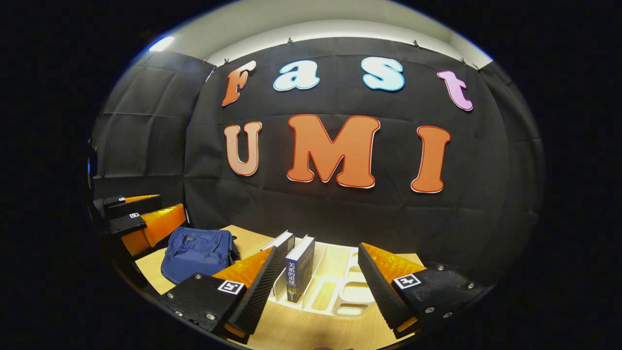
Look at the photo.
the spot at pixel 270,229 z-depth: 31.8 inches
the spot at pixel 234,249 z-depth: 22.6 inches
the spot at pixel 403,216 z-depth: 22.4 inches
